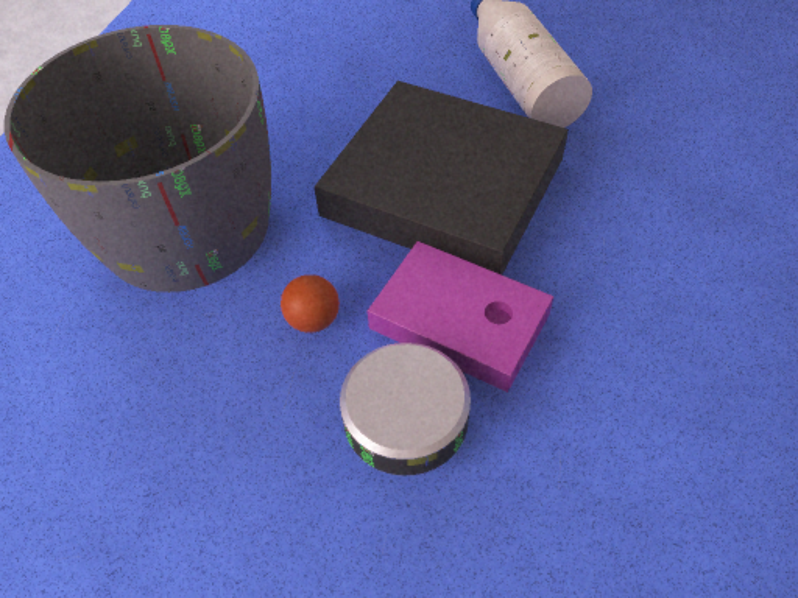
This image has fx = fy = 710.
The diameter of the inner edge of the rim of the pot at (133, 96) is 16.6 centimeters.
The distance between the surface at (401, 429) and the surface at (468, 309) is 11.1 centimeters.
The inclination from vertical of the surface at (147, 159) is 13°.
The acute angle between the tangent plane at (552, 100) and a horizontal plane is 90°.
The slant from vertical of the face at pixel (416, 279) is 90°.
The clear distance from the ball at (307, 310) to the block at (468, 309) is 2.2 centimeters.
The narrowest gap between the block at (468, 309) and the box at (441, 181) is 0.7 centimeters.
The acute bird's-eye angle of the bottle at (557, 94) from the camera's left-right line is 71°.
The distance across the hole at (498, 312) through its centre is 2.0 centimeters.
